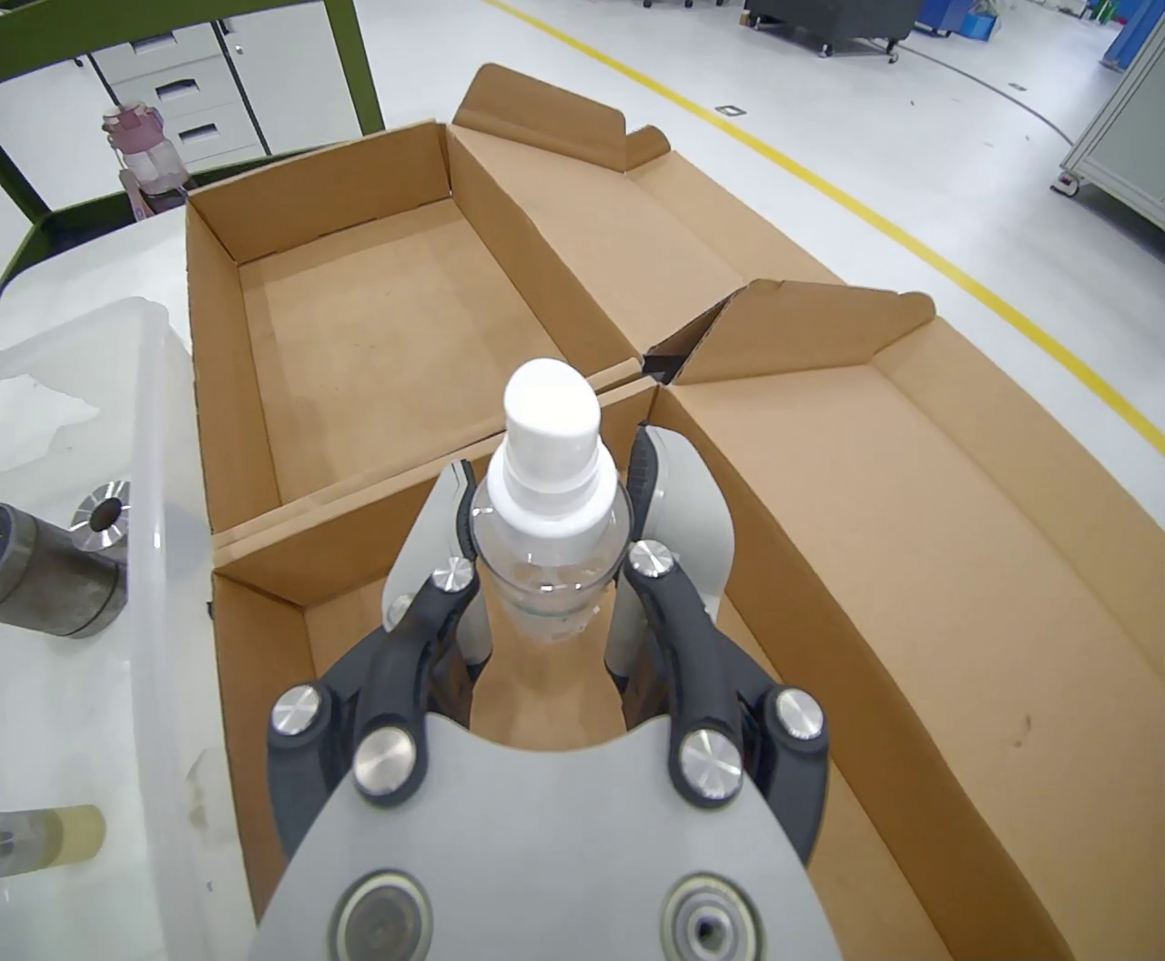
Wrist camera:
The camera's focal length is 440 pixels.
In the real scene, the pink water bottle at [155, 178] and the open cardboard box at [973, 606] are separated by 105 cm, point to point.
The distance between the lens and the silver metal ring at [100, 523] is 21 cm.
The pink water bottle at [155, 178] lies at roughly 62 cm from the camera.
